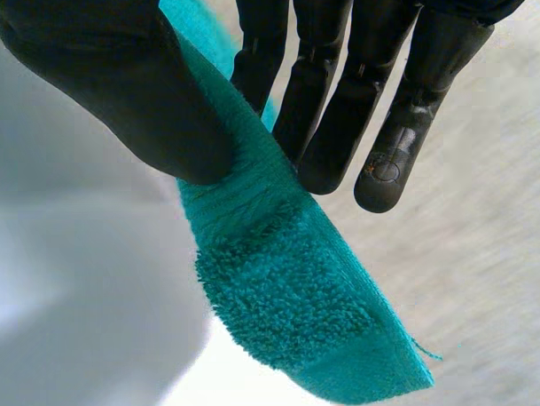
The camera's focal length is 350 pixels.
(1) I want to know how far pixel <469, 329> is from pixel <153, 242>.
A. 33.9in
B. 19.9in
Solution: B. 19.9in
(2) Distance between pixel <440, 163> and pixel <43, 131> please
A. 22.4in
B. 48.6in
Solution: A. 22.4in
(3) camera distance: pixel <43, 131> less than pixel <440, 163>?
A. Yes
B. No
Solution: A. Yes
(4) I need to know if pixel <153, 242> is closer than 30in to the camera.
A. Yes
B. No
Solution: A. Yes
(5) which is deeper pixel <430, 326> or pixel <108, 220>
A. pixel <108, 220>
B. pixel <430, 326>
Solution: B. pixel <430, 326>
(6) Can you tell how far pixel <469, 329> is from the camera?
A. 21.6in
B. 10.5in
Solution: A. 21.6in
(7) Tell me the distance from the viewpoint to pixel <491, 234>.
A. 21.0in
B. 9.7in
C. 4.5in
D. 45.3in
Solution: A. 21.0in
